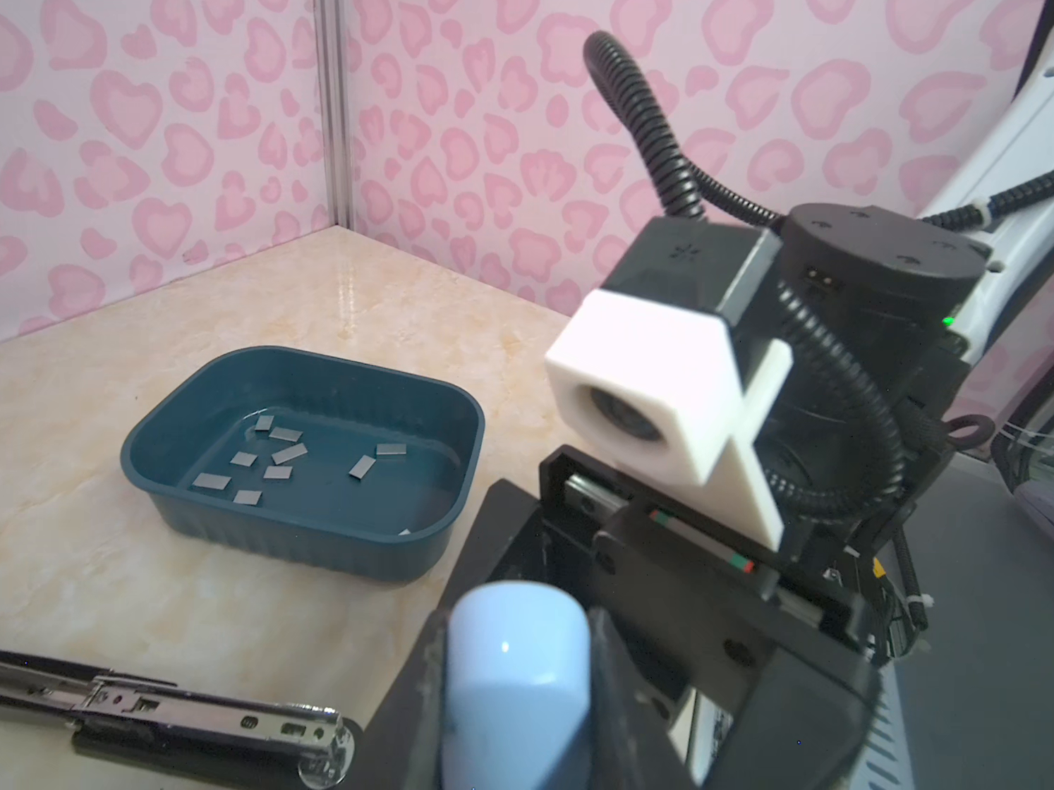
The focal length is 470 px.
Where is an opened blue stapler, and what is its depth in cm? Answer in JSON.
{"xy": [516, 654], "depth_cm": 7.3}
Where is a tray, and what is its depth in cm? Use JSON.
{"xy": [295, 540], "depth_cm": 31.9}
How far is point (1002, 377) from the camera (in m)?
0.54
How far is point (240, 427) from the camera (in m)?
0.43
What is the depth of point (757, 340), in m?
0.10
